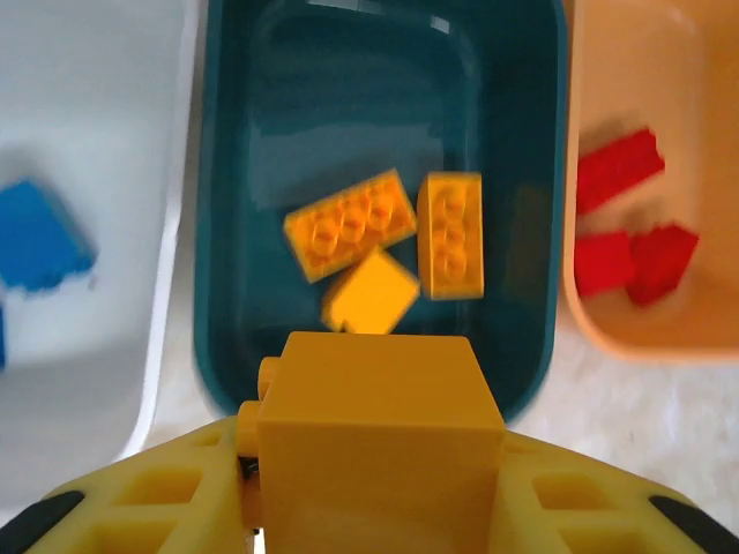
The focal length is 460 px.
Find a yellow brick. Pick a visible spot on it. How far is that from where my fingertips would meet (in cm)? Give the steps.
Where the fingertips would meet: pixel (365, 446), depth: about 9.4 cm
Yellow brick: pixel (371, 297), depth: about 22.8 cm
Ahead = object depth - fingertip depth = 22.8 - 9.4 = 13.4 cm
Right of the fingertips: about 0.4 cm
Down from the fingertips: about -2.6 cm
Straight-line distance = sqrt(ahead^2 + right^2 + down^2) = sqrt(13.4^2 + 0.4^2 + (-2.6)^2) = 13.7 cm
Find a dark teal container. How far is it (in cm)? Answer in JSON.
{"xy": [329, 92], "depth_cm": 25.3}
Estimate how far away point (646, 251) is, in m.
0.286
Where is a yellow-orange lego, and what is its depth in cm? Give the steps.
Pixel: (335, 231)
Edges: (293, 251), (408, 199)
Apparent size = sqrt((408 - 293)^2 + (251 - 199)^2) = 126 px
True size: about 6.6 cm
Distance from the camera = focal length * true size / apparent size = 460 * 6.6 / 126 = 24.1 cm
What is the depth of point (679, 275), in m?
0.294
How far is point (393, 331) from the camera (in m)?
0.264
